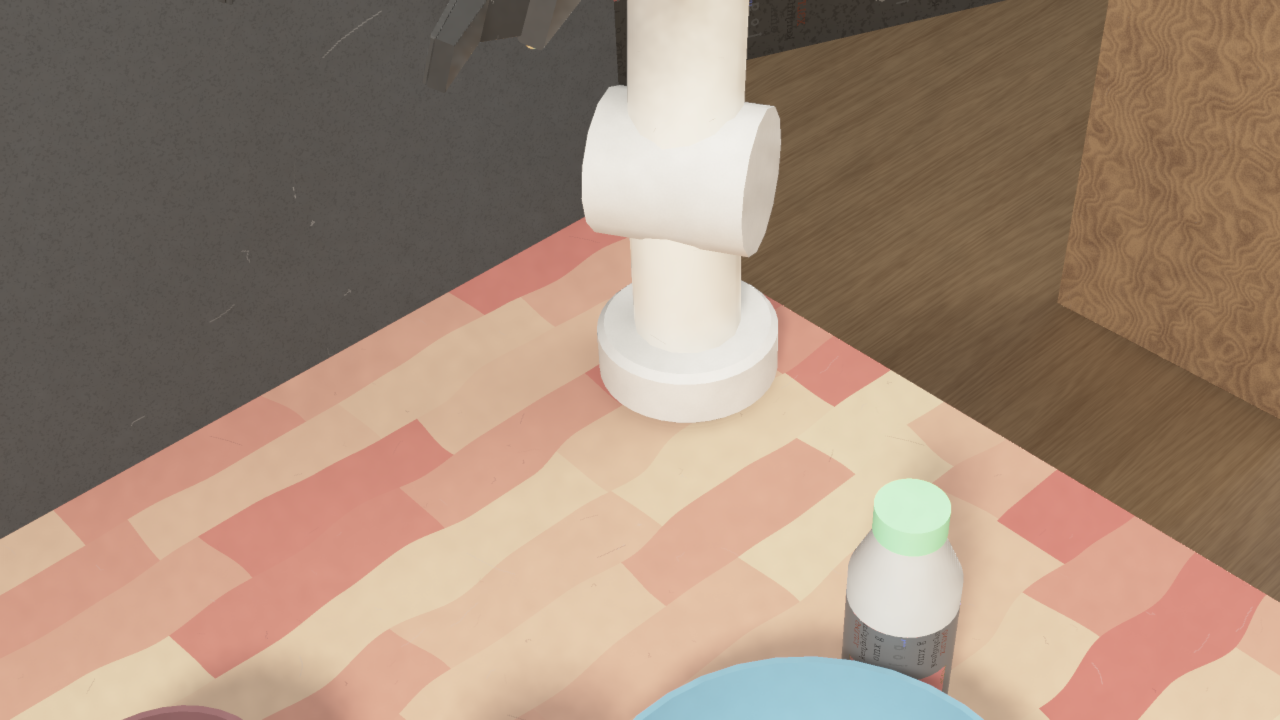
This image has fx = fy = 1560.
[request] whats closer to the camera the spot at (x=144, y=489) or the bottle at (x=905, y=586)
[reply] the bottle at (x=905, y=586)
[request] What depth does the camera see the spot at (x=677, y=332) at? [inches]
[reply] 32.4 in
[request] Tell me how far into the scene the spot at (x=830, y=21) sits, measured from the camera. [inches]
[reply] 119.5 in
[request] What's the depth to the spot at (x=738, y=686)? [inches]
[reply] 25.1 in
[request] At what distance from the camera does the spot at (x=938, y=701) appear? [inches]
[reply] 24.4 in
[request] Work out which of the spot at (x=889, y=536) and the spot at (x=113, y=718) is closer to the camera.
[reply] the spot at (x=889, y=536)
[request] Straight-line distance, the spot at (x=677, y=332) to the bottle at (x=905, y=586)? [inches]
[reply] 9.7 in
